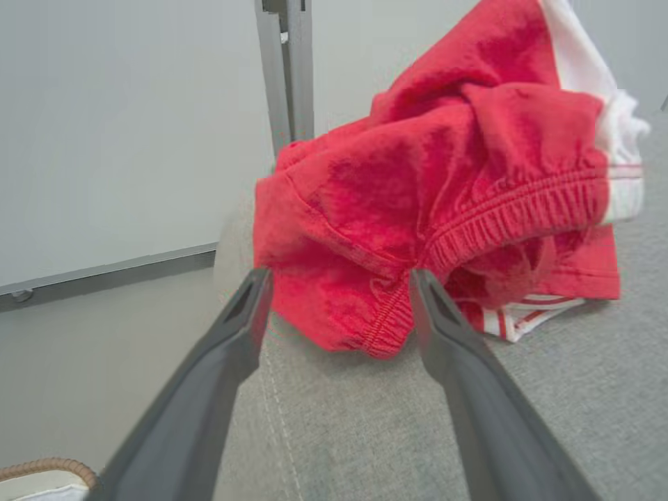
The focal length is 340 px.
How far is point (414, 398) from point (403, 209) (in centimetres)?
9.6

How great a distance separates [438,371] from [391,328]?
0.284 feet

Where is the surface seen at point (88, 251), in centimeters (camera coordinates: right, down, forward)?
(-45.3, 0.2, 61.6)

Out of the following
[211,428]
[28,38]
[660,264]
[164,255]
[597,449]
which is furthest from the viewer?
[164,255]

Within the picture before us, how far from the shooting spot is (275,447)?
0.185m

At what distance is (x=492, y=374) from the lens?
7.0 centimetres

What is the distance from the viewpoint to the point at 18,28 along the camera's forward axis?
1.293 ft

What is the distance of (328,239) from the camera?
16.2 centimetres

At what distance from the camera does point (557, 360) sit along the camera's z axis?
0.579ft

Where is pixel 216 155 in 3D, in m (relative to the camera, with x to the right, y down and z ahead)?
(-0.203, -0.164, 0.588)

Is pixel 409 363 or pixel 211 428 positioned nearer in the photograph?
pixel 211 428

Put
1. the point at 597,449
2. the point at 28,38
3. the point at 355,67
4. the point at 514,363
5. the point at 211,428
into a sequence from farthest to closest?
the point at 355,67, the point at 28,38, the point at 514,363, the point at 597,449, the point at 211,428

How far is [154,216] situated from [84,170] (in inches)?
5.16

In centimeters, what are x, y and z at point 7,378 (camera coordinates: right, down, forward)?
(-55.3, 21.8, 54.6)

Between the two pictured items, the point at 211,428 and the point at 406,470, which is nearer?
the point at 211,428

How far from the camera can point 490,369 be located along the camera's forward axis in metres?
0.072

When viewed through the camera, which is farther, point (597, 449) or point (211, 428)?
point (597, 449)

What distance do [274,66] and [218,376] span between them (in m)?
0.565

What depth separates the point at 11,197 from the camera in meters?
0.513

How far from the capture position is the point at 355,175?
0.497 feet

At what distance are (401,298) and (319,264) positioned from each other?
4.6 centimetres

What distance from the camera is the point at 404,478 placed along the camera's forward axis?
0.152 m

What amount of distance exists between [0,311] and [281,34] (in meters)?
0.756
